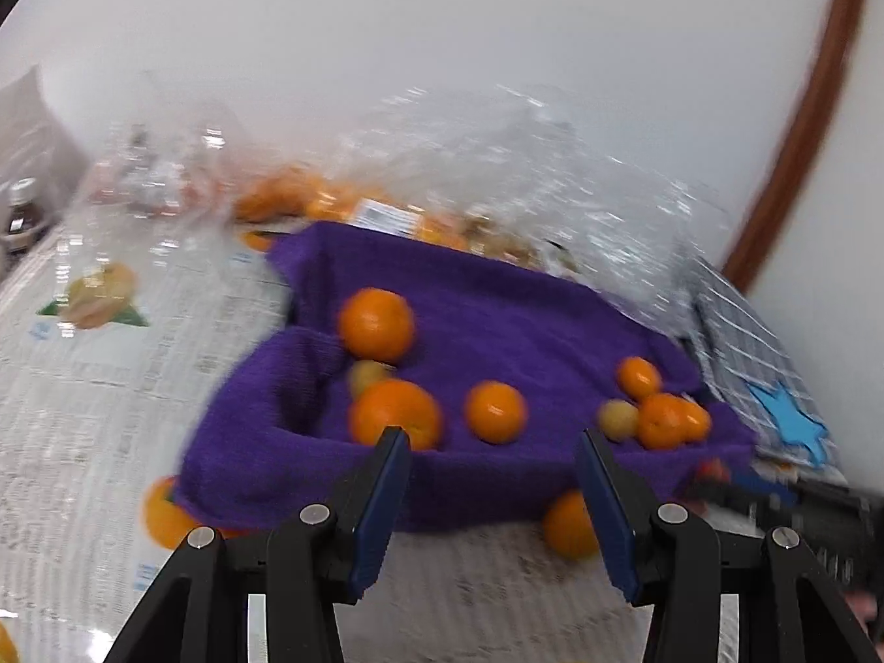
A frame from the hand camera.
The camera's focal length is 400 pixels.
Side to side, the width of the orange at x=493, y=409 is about 3 cm.
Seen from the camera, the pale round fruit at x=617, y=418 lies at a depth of 25 cm.
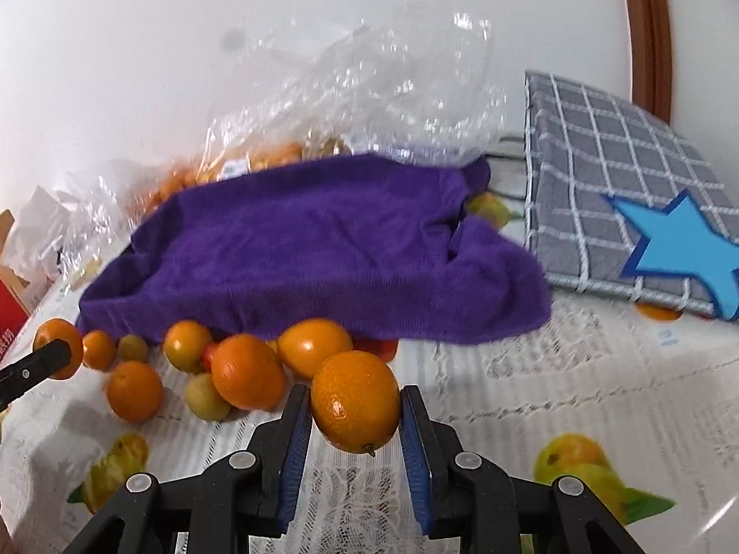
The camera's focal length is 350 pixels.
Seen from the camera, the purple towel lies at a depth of 26 cm.
